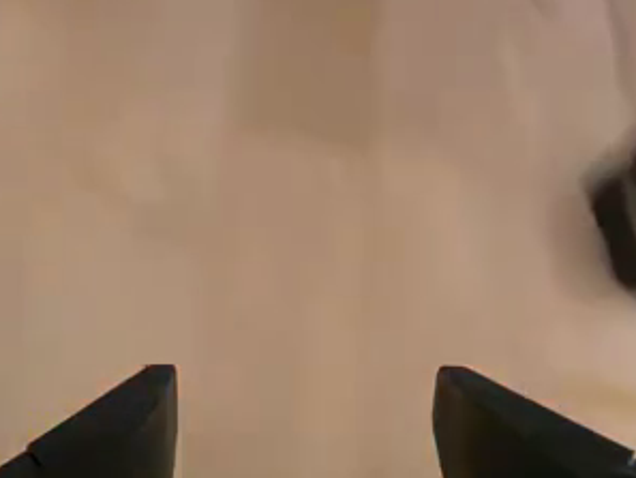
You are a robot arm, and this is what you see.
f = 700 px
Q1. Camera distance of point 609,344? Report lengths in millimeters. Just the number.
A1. 220

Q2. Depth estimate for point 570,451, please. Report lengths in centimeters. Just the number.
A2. 7.8

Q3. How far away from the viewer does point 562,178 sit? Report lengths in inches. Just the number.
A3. 9.6

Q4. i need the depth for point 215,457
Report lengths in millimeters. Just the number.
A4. 168

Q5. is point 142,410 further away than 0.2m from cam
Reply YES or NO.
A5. NO

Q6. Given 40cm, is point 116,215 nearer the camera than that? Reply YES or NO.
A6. YES

